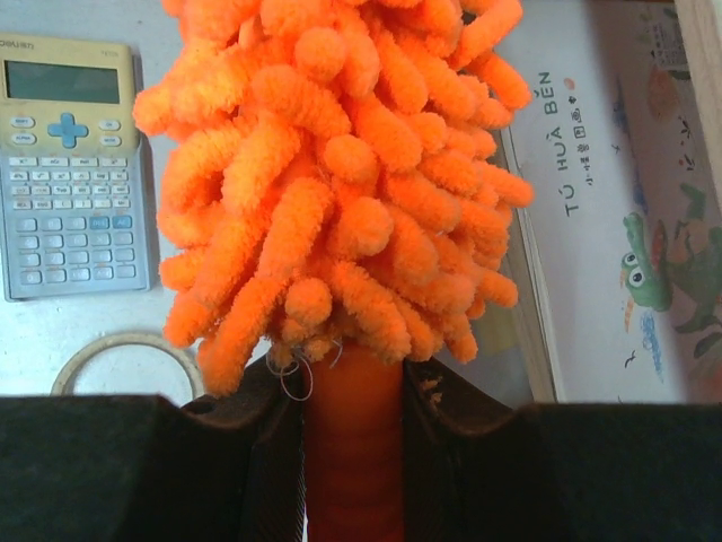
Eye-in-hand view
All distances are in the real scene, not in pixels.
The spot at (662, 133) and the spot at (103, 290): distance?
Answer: That's roughly 37.1cm.
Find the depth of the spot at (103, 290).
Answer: Its depth is about 28.2cm.
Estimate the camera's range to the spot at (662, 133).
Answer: Depth: 28.3cm.
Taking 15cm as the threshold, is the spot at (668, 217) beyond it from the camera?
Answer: Yes
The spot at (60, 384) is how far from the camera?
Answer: Maybe 27.9cm.
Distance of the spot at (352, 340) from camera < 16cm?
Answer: Yes
